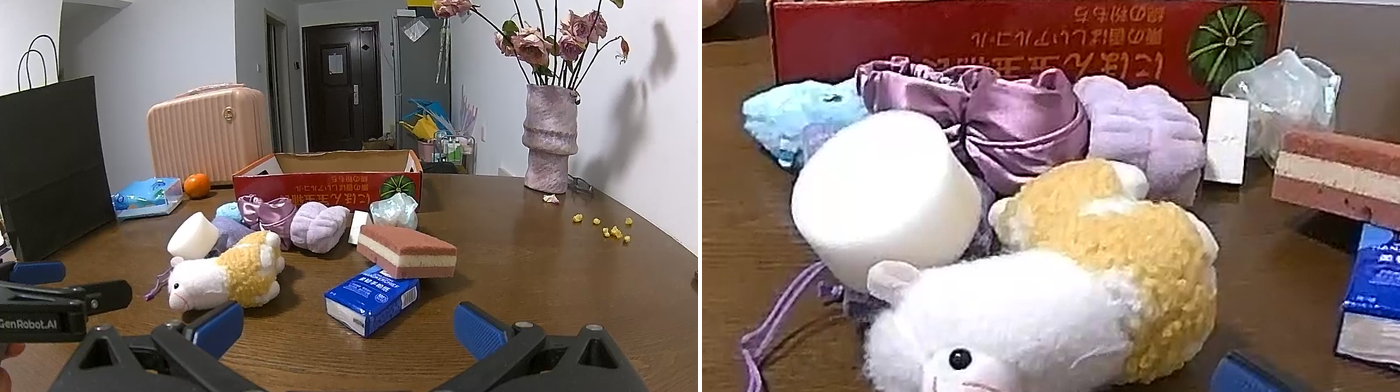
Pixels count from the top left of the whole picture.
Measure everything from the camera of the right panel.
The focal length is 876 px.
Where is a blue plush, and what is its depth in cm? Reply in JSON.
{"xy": [789, 116], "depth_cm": 42.4}
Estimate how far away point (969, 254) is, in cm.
32.0
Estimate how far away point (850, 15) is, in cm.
49.5
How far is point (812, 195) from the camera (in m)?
0.292
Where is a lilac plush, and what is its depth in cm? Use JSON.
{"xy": [1145, 122], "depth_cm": 38.8}
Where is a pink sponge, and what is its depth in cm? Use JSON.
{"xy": [1390, 187], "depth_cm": 33.1}
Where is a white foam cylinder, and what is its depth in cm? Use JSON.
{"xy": [883, 202], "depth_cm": 27.8}
